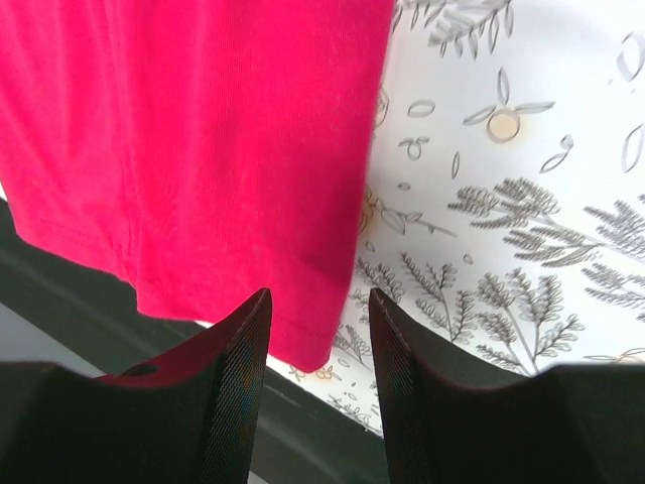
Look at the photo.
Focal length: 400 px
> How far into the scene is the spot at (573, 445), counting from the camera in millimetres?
About 33 millimetres.
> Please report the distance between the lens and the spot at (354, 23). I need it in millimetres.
About 122 millimetres.
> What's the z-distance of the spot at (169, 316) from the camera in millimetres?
About 204 millimetres.
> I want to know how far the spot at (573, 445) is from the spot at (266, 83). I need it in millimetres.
About 138 millimetres.
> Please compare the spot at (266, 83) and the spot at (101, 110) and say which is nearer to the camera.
The spot at (266, 83).
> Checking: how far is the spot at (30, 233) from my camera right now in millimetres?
About 235 millimetres.
